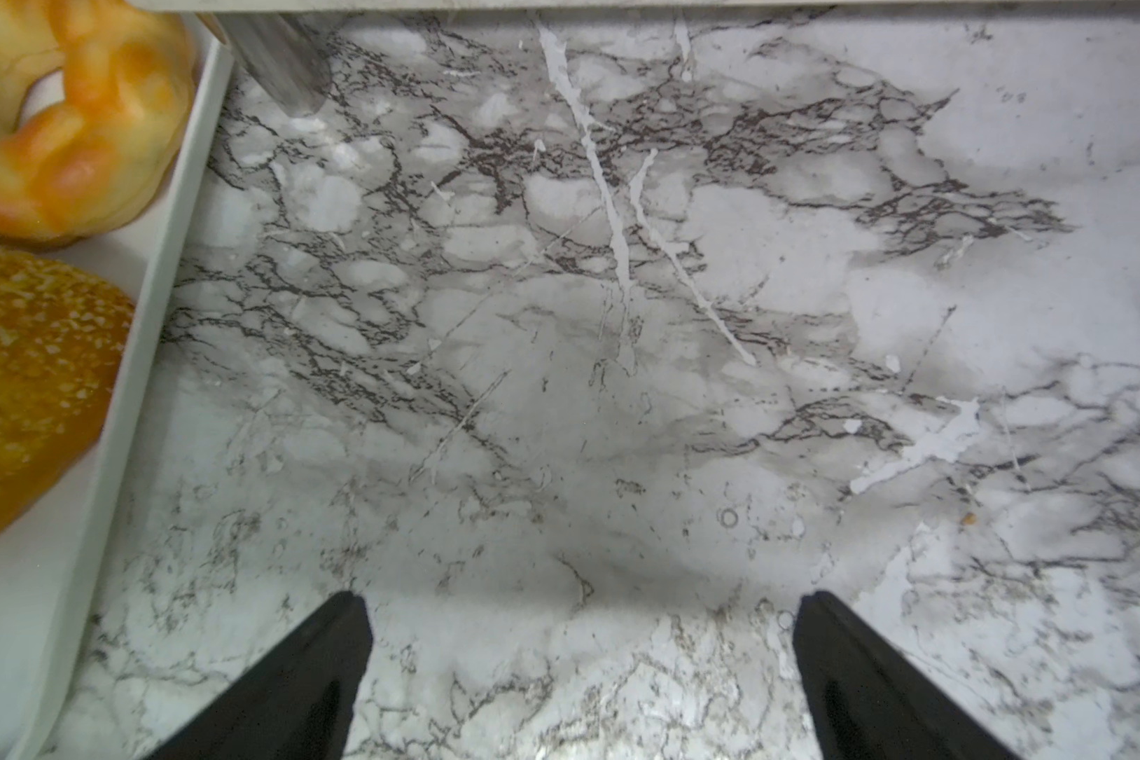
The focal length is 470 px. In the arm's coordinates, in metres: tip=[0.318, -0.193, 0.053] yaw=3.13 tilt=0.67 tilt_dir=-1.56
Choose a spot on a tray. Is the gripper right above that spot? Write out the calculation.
Tray: at (13, 656)
Where the gripper would land: (573, 560)
Gap right in the image ≈ -0.170 m
Gap up in the image ≈ -0.026 m
Image right, in the arm's axes = (cos(yaw), sin(yaw)) = (cos(3.13), sin(3.13)) = (-1.000, 0.012)
Image up, in the arm's axes = (-sin(yaw), cos(yaw)) = (-0.012, -1.000)
Move = gap right * image right + gap up * image up = -0.170 * (-1.000, 0.012) + (-0.026) * (-0.012, -1.000) = (0.170, 0.024) m
Target = tip + move = (0.318, -0.193) + (0.170, 0.024) = (0.488, -0.169) m
Distance to move = sqrt(0.170^2 + 0.024^2) = 0.172 m
Lined up (within 0.02 m)? 0.172 >= 0.02, so no
